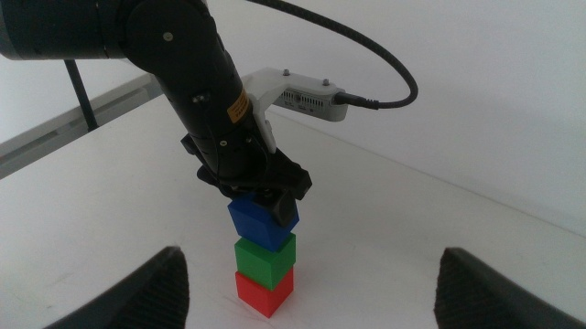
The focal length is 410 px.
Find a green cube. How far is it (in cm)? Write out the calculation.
Position in the image: (263, 265)
Endpoints: (237, 265), (294, 260)
Apparent size = √((294 - 237)² + (265 - 260)²) = 57 px
Actual size ≈ 6.6 cm
Distance = focal length · actual size / apparent size = 410 · 6.6 / 57 = 47.5 cm
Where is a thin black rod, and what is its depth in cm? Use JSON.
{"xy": [92, 118], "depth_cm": 82.4}
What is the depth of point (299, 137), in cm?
76.8
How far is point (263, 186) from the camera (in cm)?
37.3
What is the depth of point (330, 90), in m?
0.35
